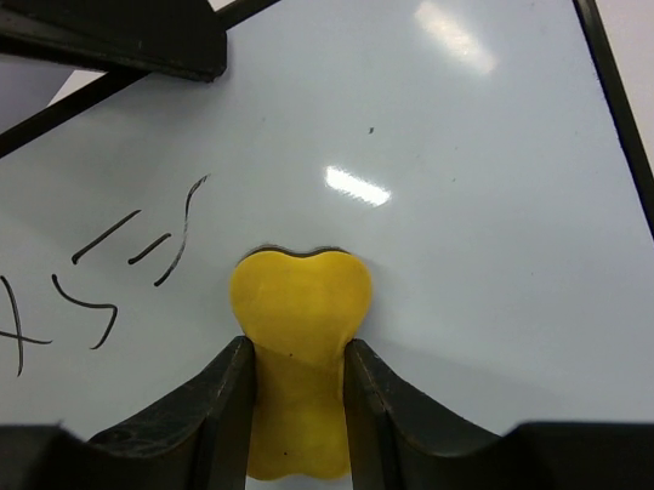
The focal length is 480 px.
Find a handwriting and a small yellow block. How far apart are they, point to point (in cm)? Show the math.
Handwriting: at (113, 308), depth ~ 14.6 cm
Small yellow block: at (300, 311), depth ~ 13.2 cm
Offset in the image plane ~ 5.7 cm
Depth offset = 14.6 - 13.2 = 1.4 cm
Total distance = sqrt(offset in the image plane**2 + depth offset**2) = sqrt(5.7**2 + 1.4**2) = 5.9 cm
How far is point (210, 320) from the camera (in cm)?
14.6
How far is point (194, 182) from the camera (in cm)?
14.0
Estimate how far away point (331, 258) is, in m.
0.13
